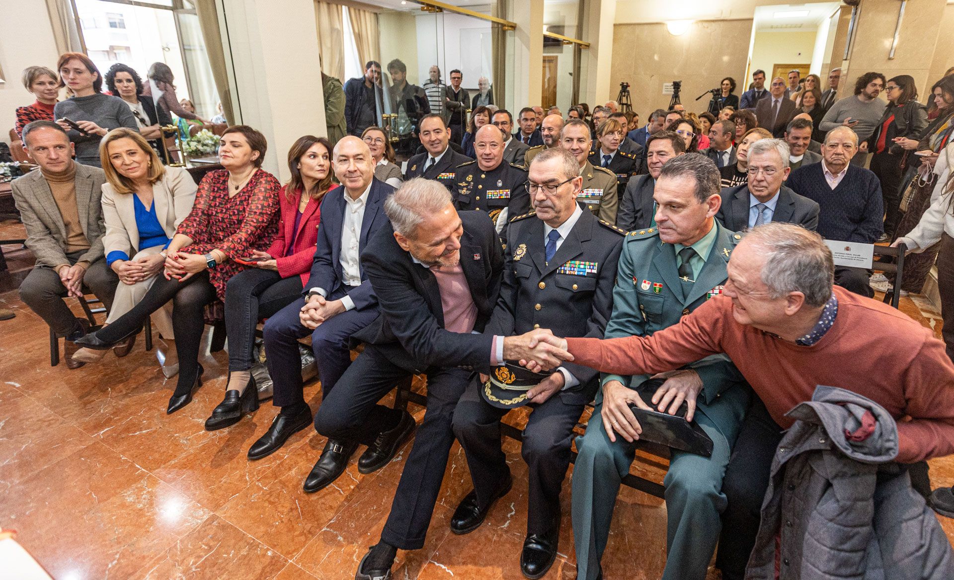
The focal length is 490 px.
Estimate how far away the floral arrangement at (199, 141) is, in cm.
425.0
